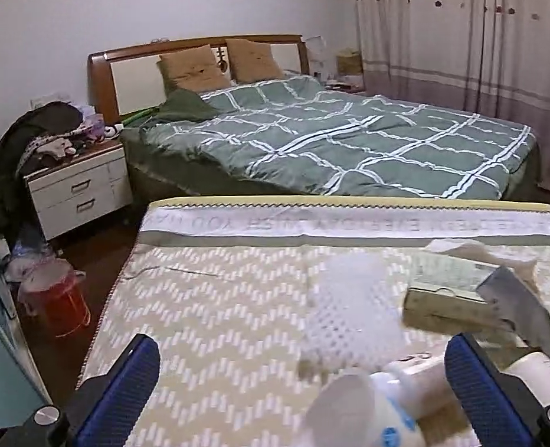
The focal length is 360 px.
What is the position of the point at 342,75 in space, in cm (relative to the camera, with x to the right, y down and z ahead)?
(68.7, -155.1, 353.4)

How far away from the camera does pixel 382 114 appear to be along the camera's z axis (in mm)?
1850

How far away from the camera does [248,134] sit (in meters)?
1.571

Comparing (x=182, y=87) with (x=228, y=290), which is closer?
(x=228, y=290)

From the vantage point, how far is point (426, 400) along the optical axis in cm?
20.6

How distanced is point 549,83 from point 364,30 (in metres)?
1.874

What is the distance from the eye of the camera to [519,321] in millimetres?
269

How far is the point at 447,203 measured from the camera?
1.640ft

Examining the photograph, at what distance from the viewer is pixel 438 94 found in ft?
9.653

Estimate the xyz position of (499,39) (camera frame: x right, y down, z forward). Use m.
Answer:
(1.860, -1.591, 2.347)

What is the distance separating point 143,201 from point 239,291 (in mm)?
1729

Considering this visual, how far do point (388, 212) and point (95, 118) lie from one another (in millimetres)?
2010

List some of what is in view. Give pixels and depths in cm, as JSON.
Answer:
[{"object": "cluttered counter", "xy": [207, 325], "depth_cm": 33.1}, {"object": "red bucket", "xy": [56, 304], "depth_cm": 120.5}, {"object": "flat cardboard box", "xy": [449, 313], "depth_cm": 31.5}, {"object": "white perforated basket", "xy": [349, 313], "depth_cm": 31.6}, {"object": "bed", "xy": [331, 142], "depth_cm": 143.3}]

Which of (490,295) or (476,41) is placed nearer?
(490,295)

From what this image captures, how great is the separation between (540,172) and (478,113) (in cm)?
97.4

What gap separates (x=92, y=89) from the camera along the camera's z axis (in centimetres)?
200.1

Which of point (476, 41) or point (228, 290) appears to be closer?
point (228, 290)

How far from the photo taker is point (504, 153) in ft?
4.478
